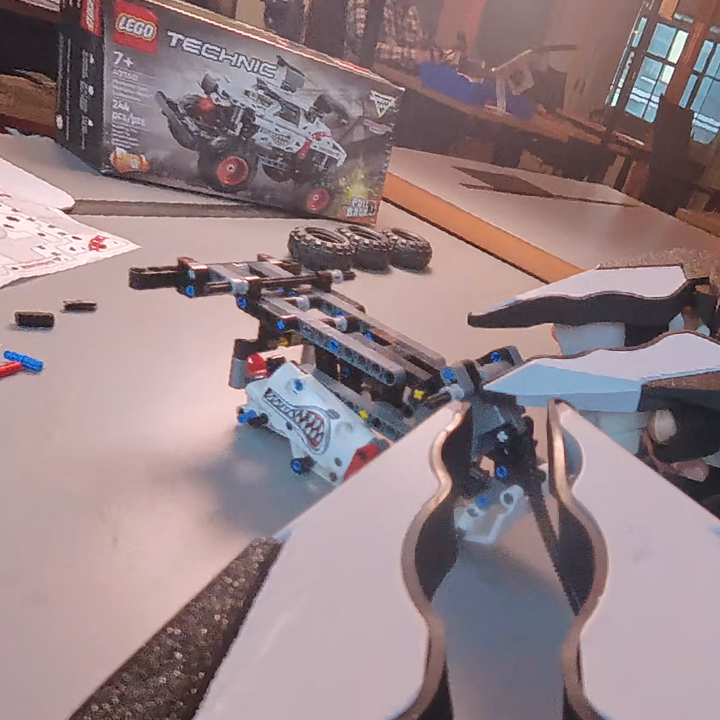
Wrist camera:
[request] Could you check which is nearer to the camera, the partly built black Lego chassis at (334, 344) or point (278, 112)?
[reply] The partly built black Lego chassis at (334, 344), by the look of it.
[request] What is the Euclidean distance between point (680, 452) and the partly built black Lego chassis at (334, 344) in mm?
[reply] Estimated: 163 mm.
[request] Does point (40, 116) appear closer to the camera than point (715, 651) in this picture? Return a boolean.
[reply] False
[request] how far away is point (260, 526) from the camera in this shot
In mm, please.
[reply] About 290 mm from the camera.
